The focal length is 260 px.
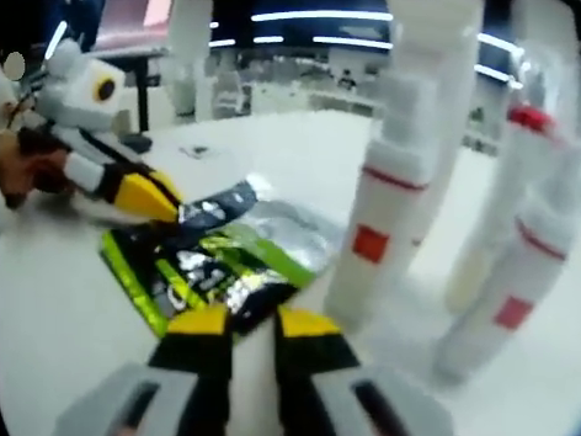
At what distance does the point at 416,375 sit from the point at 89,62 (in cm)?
32.7

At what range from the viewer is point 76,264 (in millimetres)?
134

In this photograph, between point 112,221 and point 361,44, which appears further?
point 361,44

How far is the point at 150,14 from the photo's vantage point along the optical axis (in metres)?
0.432

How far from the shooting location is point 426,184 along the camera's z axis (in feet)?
0.288

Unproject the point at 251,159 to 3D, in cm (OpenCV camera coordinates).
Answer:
(-5.4, -8.3, 35.7)

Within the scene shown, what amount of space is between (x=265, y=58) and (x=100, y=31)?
15.211 ft

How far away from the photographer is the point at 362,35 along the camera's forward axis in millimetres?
3774

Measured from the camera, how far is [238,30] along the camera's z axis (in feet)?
13.403

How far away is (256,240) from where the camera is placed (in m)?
0.186

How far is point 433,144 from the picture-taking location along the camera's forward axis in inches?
3.34

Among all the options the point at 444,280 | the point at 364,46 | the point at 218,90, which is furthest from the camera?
the point at 364,46

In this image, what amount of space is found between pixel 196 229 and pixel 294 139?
0.353 meters

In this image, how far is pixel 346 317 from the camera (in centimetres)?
13.0

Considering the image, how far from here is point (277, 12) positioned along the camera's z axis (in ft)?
12.459

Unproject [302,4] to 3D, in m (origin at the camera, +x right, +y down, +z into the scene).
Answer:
(0.376, -3.905, 3.563)

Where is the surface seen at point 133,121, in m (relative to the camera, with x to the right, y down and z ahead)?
(-1.159, -0.714, 1.565)

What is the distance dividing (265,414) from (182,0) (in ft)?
16.930

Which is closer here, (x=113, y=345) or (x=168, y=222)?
(x=113, y=345)

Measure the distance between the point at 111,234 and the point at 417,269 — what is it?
0.232m

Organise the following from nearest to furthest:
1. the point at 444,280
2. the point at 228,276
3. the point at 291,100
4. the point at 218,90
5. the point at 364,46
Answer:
the point at 228,276
the point at 444,280
the point at 291,100
the point at 218,90
the point at 364,46

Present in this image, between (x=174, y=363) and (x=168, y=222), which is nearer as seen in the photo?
(x=174, y=363)

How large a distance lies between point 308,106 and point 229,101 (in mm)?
1281
